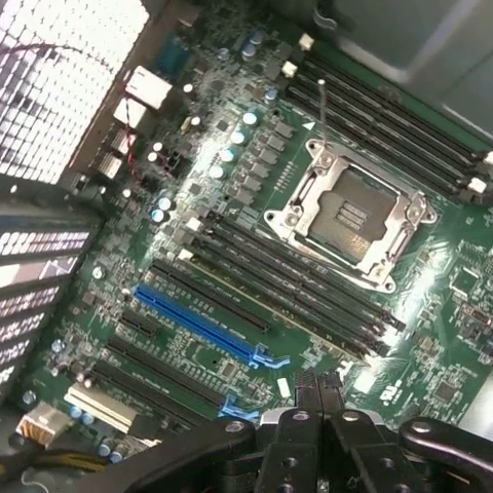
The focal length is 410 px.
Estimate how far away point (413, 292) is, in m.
0.28
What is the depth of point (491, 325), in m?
0.27
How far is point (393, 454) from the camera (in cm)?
8.3
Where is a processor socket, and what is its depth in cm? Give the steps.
Pixel: (352, 216)
Edge pixels: (298, 185), (404, 248)
Span in the image = √((404 − 298)² + (248 − 185)²) = 123 px
Real span ≈ 8.4 cm
Distance from the camera = focal length × real span ÷ span in the image = 410 × 8.4 ÷ 123 = 28.0 cm
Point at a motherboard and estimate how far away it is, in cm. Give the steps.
Pixel: (302, 223)
Edge pixels: (98, 186), (485, 379)
Span in the image = √((485 − 98)² + (379 − 186)²) = 432 px
Real span ≈ 29.8 cm
Distance from the camera = focal length × real span ÷ span in the image = 410 × 29.8 ÷ 432 = 28.3 cm
